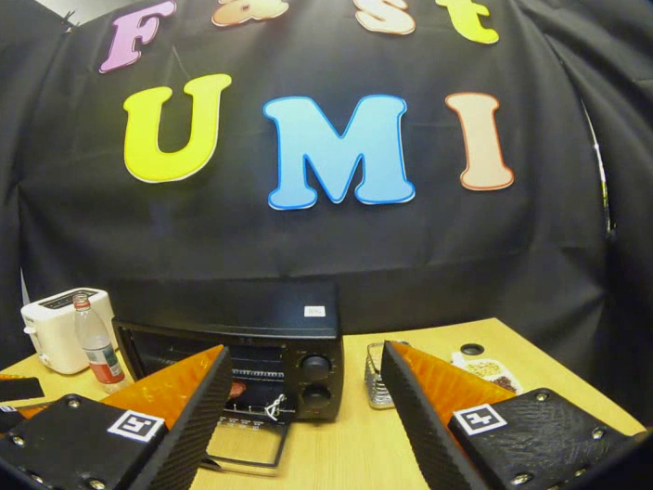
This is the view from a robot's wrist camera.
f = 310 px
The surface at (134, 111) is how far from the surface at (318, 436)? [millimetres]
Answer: approx 971 millimetres
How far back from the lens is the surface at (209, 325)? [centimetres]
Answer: Around 36.4 centimetres.
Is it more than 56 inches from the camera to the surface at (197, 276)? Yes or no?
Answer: no
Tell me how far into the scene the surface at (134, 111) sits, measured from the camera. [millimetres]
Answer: Its depth is about 649 millimetres.
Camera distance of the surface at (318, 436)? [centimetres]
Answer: 35.3 centimetres from the camera.
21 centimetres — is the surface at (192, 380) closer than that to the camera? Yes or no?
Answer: yes
